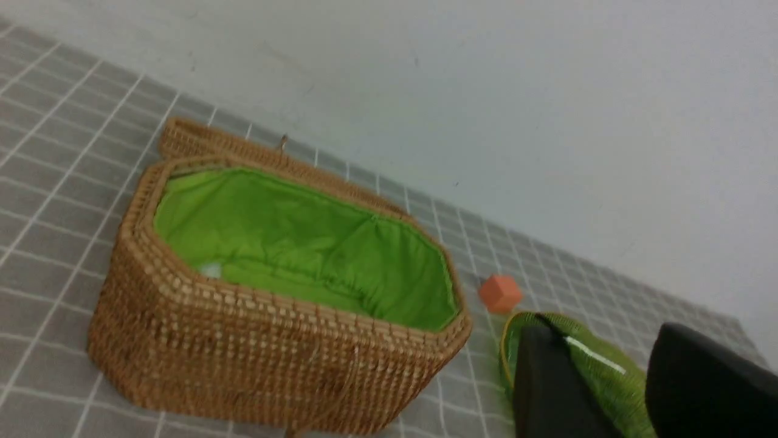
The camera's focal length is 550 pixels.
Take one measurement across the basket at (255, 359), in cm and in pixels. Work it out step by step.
Physical span ≈ 27.0 cm
Opposite edges: (112, 253), (471, 321)
Span in pixels = √((471 − 112)² + (321 − 253)²) = 365 px
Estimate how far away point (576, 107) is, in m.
0.774
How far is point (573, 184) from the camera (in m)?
0.852
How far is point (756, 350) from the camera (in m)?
1.023
